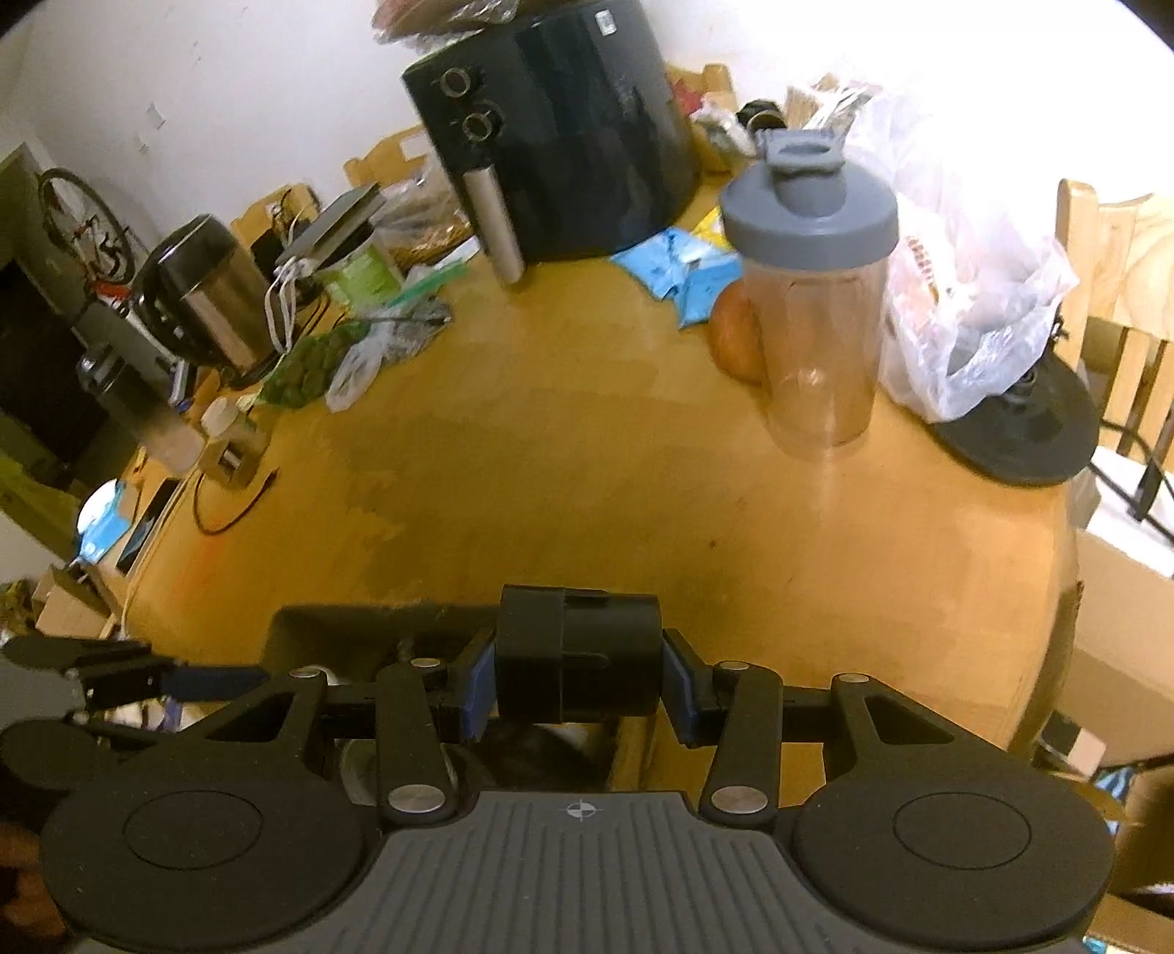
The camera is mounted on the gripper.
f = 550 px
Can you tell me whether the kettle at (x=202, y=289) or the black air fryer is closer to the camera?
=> The black air fryer
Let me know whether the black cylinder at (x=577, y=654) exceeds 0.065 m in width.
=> No
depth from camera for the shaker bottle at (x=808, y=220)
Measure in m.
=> 0.197 m
